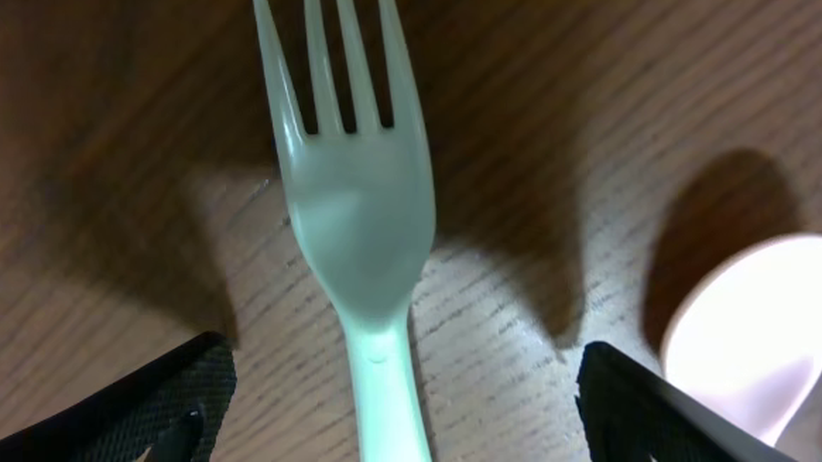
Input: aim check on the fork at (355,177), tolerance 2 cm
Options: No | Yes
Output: No
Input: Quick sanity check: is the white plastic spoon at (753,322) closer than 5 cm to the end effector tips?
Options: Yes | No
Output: No
